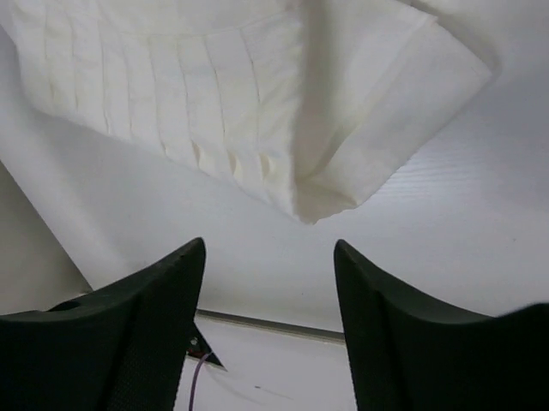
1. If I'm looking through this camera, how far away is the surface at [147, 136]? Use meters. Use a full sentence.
From the lens, the surface at [147, 136] is about 0.32 m away.
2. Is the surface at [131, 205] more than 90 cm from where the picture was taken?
No.
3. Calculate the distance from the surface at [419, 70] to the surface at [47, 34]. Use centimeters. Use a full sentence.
The 3D distance between the surface at [419, 70] and the surface at [47, 34] comes to 35 cm.
